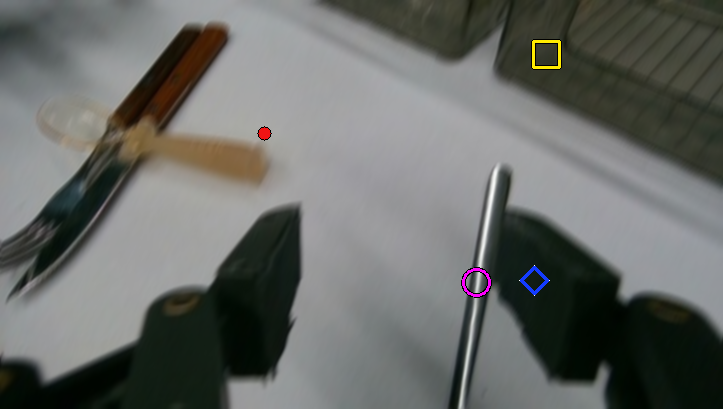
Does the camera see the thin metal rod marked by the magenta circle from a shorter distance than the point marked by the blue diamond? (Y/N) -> N
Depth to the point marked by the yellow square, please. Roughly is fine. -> 185 mm
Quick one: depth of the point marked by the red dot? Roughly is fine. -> 210 mm
